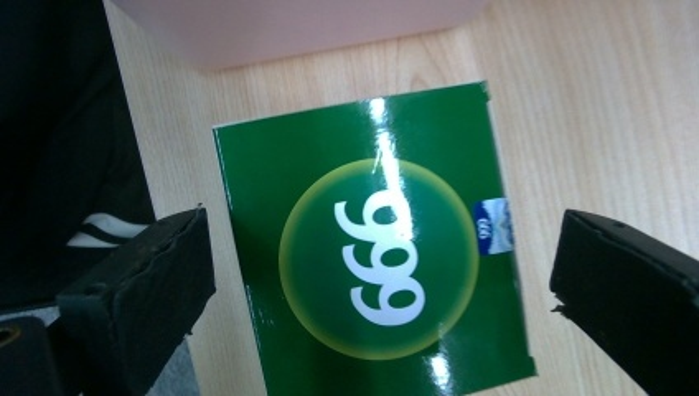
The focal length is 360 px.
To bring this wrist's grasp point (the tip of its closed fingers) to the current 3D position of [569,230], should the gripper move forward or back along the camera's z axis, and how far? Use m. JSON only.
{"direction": "back", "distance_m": 0.032}

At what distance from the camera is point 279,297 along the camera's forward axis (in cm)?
9.4

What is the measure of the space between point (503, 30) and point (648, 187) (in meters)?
0.112

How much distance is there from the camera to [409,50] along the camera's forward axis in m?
0.174

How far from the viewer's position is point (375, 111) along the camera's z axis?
9.5 centimetres

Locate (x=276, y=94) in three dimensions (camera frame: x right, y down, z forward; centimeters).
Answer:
(-3.4, -4.8, 16.8)

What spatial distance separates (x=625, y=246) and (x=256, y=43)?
0.455ft

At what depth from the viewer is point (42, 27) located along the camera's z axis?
17.3 centimetres

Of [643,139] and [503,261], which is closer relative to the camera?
[503,261]

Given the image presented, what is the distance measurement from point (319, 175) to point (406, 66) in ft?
0.344

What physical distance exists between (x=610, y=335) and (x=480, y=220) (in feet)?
0.125

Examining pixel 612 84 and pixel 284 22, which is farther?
pixel 612 84

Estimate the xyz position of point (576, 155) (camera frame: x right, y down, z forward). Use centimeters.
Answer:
(11.7, -2.1, 18.3)

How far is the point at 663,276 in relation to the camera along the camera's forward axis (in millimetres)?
60

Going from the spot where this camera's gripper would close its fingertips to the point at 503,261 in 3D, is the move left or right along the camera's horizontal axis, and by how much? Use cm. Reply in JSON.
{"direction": "right", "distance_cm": 3.4}

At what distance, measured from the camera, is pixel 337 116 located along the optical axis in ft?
0.308

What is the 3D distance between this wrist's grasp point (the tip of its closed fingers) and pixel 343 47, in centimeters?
9.6

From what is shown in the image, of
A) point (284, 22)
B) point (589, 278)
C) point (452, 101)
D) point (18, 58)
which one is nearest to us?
point (589, 278)

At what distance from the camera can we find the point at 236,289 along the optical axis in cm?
16.7

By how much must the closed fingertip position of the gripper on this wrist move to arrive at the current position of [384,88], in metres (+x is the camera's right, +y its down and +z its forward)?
(0.009, -0.059, 0.061)

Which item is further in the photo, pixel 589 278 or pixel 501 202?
pixel 501 202

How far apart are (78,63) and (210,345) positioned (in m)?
0.175

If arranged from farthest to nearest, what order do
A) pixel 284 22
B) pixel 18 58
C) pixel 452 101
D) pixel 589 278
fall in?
1. pixel 18 58
2. pixel 284 22
3. pixel 452 101
4. pixel 589 278

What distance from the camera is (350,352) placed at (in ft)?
0.315

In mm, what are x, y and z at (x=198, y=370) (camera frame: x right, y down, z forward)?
(-70, 80, 166)

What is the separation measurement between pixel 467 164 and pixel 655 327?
52mm

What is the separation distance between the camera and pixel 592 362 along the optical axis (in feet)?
0.610
